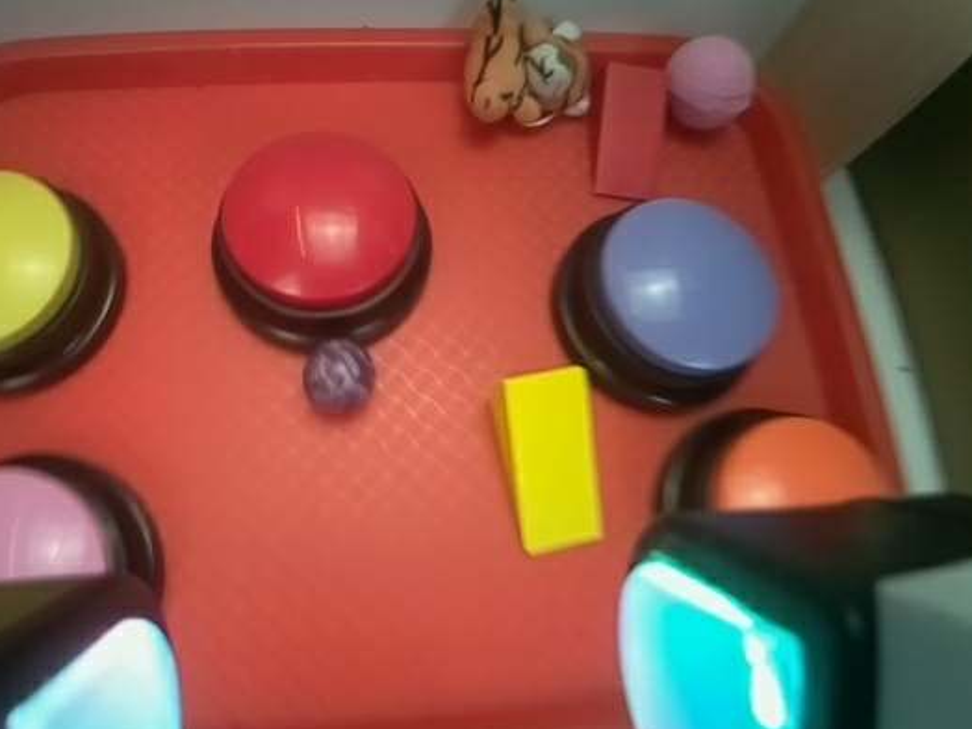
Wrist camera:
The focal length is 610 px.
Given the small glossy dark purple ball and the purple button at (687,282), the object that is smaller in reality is the small glossy dark purple ball.
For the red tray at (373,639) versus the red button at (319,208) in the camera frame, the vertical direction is down.
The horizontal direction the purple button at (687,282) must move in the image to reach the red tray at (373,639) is left.
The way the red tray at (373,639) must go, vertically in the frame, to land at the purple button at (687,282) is up.
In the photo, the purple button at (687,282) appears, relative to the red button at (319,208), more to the right.
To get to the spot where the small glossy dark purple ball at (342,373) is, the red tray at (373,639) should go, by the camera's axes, 1.1 centimeters left, 9.3 centimeters up and 0.1 centimeters back.
